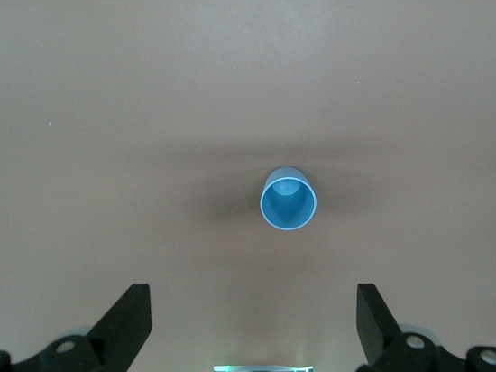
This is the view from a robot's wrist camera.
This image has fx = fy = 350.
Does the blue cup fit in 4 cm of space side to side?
nope
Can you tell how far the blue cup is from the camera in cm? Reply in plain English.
Close to 57.8 cm.
